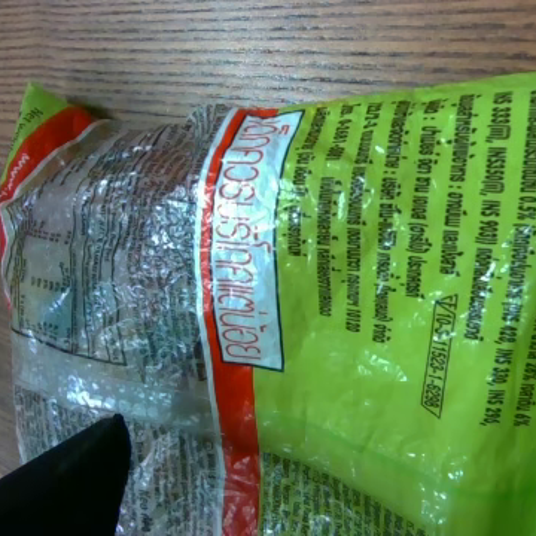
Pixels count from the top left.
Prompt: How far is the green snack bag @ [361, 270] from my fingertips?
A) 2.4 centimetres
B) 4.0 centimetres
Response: B

